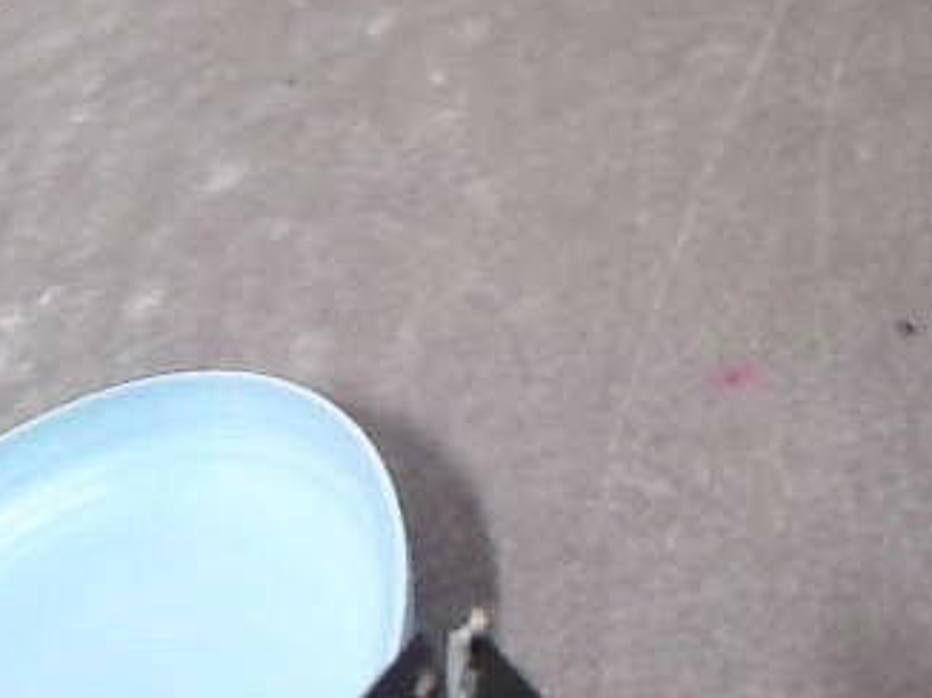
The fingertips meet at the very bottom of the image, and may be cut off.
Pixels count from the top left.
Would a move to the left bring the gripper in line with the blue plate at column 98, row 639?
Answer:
yes
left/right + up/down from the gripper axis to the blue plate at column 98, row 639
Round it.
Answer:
0.08 metres left, 0.09 metres down
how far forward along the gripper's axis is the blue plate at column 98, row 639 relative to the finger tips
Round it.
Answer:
approximately 0.16 metres
